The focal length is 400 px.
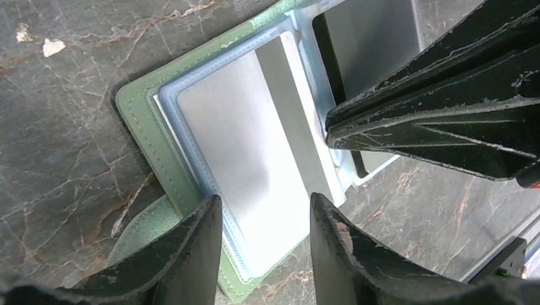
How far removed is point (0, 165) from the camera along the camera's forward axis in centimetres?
10.8

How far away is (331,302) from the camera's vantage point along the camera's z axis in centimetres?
9.5

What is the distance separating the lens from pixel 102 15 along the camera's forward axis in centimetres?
11.9

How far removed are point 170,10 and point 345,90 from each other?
0.083 meters

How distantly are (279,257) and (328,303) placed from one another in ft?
0.254

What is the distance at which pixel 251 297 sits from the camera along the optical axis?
0.601ft

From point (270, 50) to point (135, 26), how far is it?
5.0cm

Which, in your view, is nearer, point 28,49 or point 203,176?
point 28,49

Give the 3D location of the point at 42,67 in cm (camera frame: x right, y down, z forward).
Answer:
(-6.4, -2.4, 11.1)

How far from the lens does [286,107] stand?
162mm

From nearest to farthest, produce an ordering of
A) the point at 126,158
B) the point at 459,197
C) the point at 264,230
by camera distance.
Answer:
1. the point at 126,158
2. the point at 264,230
3. the point at 459,197

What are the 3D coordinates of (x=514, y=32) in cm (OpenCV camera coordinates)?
(7.9, -3.9, 12.7)

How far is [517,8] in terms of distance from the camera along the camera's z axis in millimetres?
126

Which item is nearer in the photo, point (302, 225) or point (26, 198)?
point (26, 198)

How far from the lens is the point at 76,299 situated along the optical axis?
40 millimetres

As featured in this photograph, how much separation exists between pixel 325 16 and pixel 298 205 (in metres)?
0.082

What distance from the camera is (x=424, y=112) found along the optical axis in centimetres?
14.3

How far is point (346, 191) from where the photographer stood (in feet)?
0.713

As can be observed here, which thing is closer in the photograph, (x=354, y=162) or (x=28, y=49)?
(x=28, y=49)

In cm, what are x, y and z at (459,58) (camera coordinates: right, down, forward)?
(6.6, -3.3, 13.8)

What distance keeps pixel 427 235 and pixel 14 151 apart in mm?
275

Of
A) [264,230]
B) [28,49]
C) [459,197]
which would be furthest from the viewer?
[459,197]

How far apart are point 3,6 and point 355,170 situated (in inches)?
6.08
